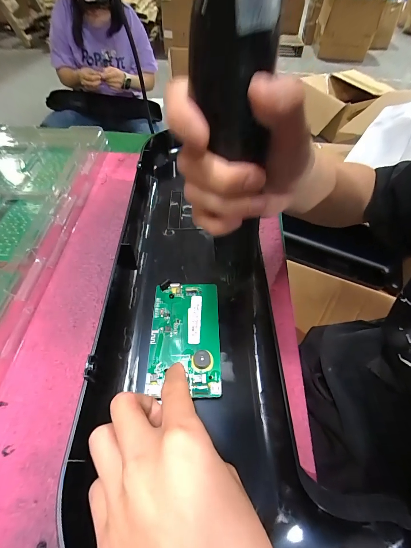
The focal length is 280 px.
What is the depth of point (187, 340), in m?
0.239
